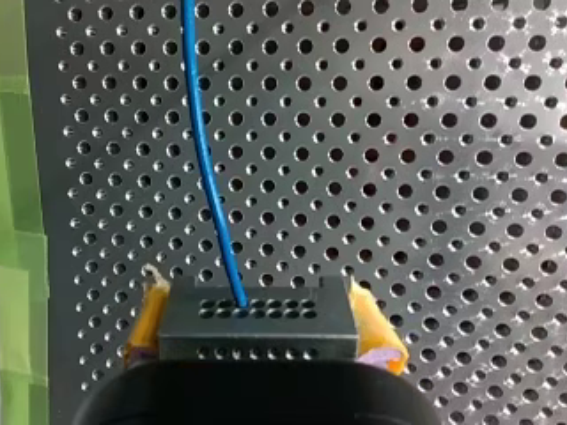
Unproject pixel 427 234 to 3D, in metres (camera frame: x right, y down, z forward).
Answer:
(0.084, 0.013, 0.317)

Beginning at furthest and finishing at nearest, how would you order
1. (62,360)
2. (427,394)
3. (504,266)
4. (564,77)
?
(62,360) > (427,394) > (504,266) > (564,77)

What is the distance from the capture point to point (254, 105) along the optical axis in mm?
320

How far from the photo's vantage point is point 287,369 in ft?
0.288

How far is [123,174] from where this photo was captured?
336 millimetres

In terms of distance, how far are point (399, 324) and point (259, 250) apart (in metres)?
0.098

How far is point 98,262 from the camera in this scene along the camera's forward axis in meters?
0.351

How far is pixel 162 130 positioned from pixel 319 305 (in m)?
0.236

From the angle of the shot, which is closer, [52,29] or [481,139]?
[481,139]

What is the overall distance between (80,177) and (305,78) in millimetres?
157

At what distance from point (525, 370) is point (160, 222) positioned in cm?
24.0

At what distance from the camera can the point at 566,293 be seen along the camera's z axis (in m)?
0.312

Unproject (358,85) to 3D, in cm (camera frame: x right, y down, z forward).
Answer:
(4.2, -7.1, 30.6)

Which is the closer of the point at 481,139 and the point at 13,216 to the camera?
the point at 481,139

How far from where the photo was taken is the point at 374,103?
12.05 inches

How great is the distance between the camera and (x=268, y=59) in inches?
12.18

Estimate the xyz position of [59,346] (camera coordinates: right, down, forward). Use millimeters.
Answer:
(-159, 95, 369)

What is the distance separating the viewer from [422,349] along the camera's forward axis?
0.331 m

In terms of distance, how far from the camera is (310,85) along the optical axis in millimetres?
309

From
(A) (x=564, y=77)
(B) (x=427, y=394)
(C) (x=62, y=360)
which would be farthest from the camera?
(C) (x=62, y=360)

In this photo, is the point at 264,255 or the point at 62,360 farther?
the point at 62,360

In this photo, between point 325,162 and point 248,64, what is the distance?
0.072 m
